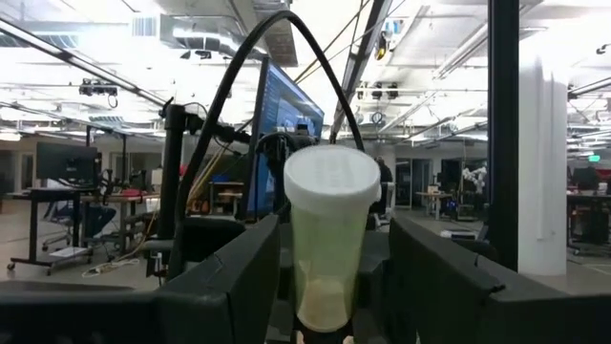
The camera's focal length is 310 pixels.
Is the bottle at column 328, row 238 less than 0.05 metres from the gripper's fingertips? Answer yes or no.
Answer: yes
